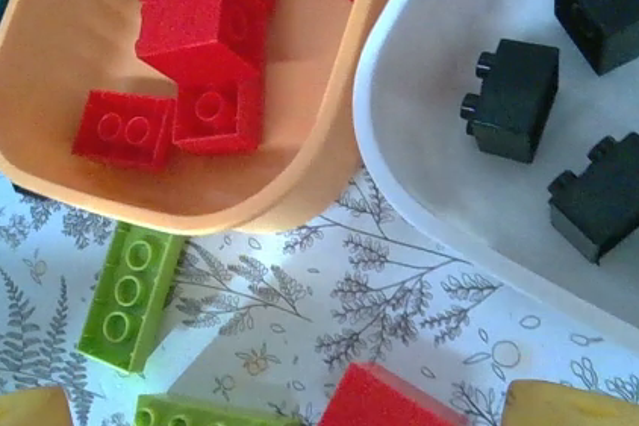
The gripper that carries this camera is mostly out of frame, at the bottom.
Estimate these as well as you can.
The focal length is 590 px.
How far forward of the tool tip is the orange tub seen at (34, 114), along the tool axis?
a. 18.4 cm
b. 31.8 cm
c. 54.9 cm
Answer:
a.
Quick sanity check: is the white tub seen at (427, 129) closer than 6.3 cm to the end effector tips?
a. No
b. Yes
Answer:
a.
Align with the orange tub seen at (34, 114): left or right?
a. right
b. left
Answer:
b.
